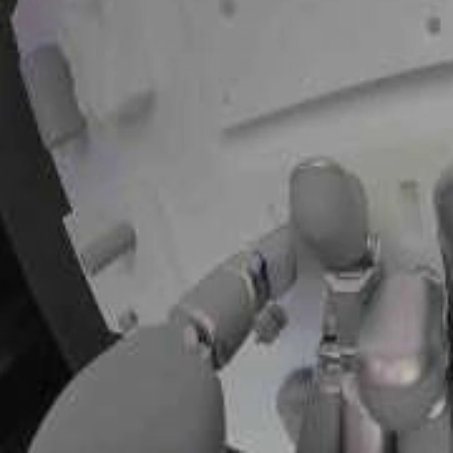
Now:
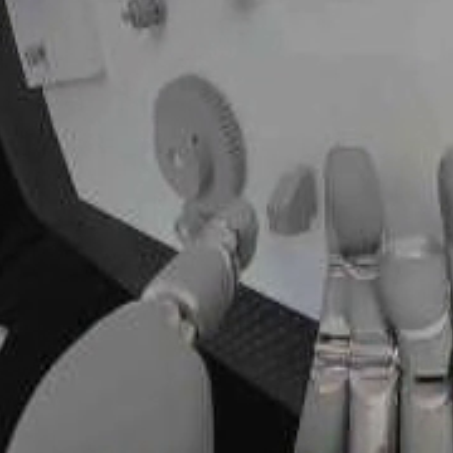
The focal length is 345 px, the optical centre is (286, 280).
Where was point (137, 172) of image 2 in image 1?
[245, 420]
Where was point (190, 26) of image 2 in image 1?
[314, 336]
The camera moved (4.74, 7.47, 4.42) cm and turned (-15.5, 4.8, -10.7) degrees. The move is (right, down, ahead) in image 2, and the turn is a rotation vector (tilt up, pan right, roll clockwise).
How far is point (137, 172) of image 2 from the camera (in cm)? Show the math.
Same point in image 1: (245, 420)
Lens distortion: too large to triangulate
Estimated depth: about 25.1 cm
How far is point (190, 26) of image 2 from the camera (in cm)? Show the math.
Same point in image 1: (314, 336)
Lens distortion: too large to triangulate
Estimated depth: about 15.0 cm
